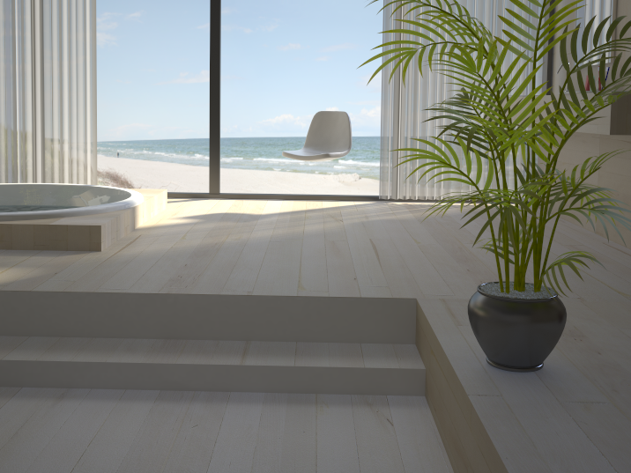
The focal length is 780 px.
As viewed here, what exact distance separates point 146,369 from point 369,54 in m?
13.7

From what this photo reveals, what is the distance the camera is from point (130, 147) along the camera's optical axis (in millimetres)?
15463

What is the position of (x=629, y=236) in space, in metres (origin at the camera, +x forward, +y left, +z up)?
(4.01, -1.59, 0.00)

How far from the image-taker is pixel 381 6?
50.7 feet

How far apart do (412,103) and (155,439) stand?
154 inches

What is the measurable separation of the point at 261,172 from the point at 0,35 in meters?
10.6

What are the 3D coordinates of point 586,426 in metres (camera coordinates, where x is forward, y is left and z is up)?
(1.78, -0.60, -0.42)

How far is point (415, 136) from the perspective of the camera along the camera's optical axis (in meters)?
5.65

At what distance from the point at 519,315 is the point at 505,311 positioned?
4 cm

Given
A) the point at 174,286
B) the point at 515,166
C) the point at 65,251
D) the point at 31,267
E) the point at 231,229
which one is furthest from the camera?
the point at 231,229

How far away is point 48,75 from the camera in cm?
561

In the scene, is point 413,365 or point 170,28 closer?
point 413,365

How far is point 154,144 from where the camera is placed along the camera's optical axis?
51.2 feet

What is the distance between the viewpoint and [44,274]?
10.5 feet

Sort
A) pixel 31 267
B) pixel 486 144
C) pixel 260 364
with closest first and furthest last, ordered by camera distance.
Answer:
pixel 260 364
pixel 31 267
pixel 486 144

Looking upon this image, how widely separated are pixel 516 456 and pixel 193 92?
14692 mm

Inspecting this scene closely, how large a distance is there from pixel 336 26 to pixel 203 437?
14.2 meters

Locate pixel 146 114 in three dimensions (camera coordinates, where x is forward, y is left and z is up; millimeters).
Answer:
(15458, 3395, 2457)

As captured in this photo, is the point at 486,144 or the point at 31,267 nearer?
the point at 31,267

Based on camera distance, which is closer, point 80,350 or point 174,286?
point 80,350

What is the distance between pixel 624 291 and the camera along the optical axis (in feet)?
10.1

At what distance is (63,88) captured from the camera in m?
5.59

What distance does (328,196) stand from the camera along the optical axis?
5.84 m
